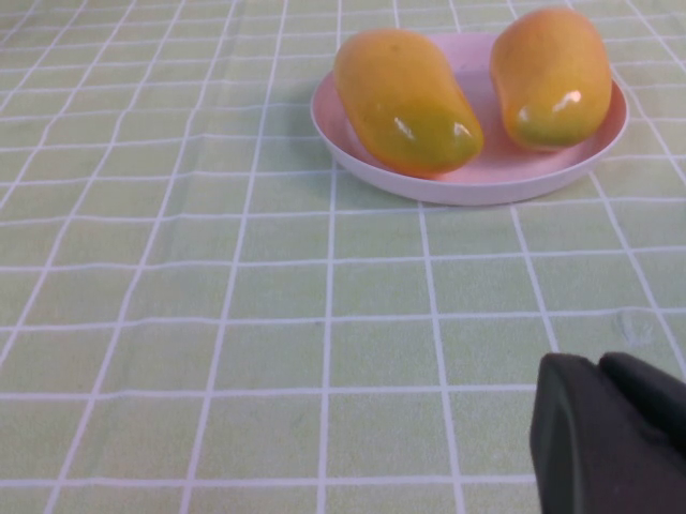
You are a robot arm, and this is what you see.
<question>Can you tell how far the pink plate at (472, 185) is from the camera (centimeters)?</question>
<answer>about 33.2cm</answer>
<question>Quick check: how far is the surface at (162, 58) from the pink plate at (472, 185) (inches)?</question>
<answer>about 12.3in</answer>
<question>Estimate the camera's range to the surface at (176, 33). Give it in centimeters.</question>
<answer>about 56.3cm</answer>
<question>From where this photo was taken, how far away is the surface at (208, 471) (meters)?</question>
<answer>about 0.241m</answer>
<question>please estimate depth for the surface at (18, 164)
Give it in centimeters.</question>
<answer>about 41.5cm</answer>
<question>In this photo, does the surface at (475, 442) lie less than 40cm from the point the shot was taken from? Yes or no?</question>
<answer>yes</answer>
